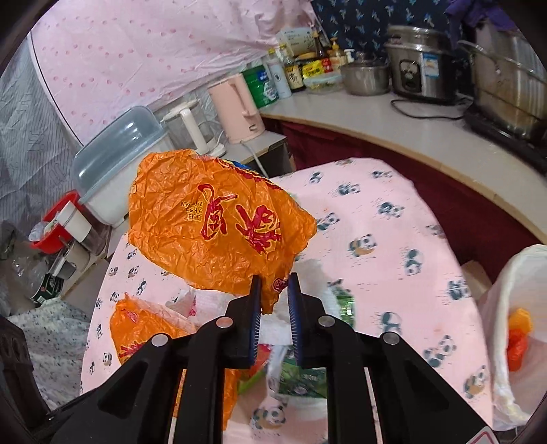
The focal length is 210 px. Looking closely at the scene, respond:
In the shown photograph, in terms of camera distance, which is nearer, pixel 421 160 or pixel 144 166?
pixel 144 166

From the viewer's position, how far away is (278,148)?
25.45 inches

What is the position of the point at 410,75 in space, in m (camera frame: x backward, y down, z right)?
(-0.401, -0.453, 0.397)

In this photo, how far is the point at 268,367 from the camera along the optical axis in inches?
6.65

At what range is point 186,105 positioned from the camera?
57.2cm

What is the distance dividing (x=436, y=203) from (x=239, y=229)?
0.524 m

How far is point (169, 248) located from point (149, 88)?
2.730 ft

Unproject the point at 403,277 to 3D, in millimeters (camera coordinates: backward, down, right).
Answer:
(-207, 55, 147)

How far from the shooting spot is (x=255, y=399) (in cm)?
16.9

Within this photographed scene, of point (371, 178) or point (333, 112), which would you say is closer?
point (371, 178)

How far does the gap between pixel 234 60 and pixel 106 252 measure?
923 mm

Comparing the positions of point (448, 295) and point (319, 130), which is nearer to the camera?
point (448, 295)

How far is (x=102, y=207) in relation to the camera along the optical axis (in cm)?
53.7

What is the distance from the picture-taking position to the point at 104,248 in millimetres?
548

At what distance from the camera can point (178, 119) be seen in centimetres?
58.2

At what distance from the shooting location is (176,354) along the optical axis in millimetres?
63

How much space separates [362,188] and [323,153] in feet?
1.283
